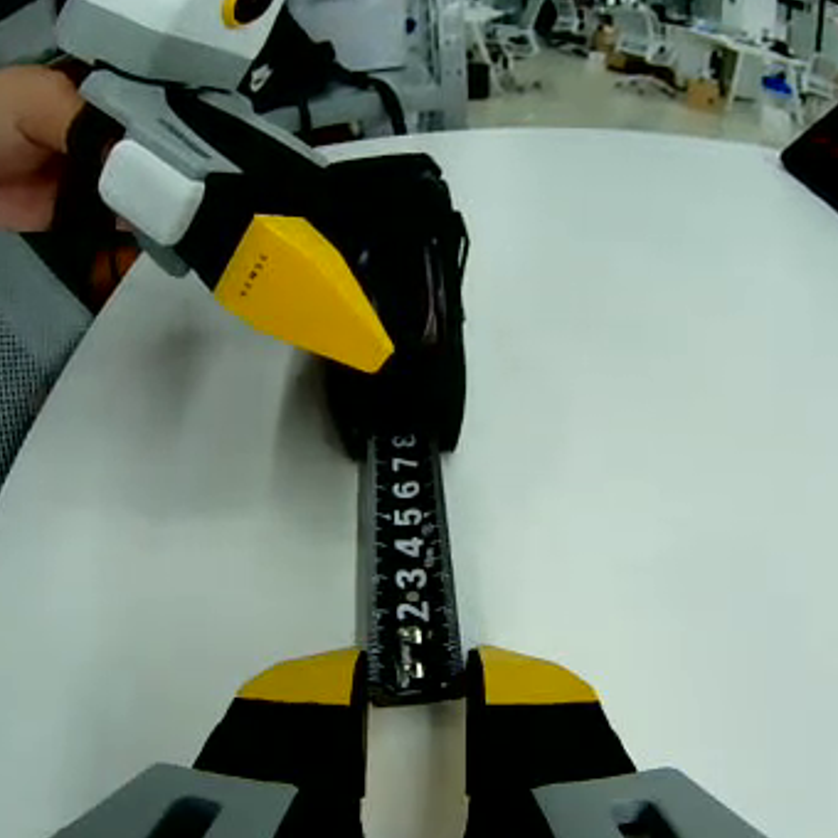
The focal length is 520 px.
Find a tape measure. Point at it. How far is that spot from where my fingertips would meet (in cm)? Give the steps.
Where the fingertips would meet: pixel (436, 626), depth ≈ 12.5 cm
Tape measure: pixel (415, 627), depth ≈ 11.3 cm
Ahead = object depth − fingertip depth = 11.3 − 12.5 = -1.2 cm
Right of the fingertips ≈ -0.5 cm
Down from the fingertips ≈ -0.6 cm
Total distance = √(ahead² + right² + down²) = √((-1.2)² + (-0.5)² + (-0.6)²) = 1.4 cm
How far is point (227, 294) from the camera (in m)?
0.138
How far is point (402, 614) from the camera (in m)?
0.116
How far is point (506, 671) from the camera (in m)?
0.092
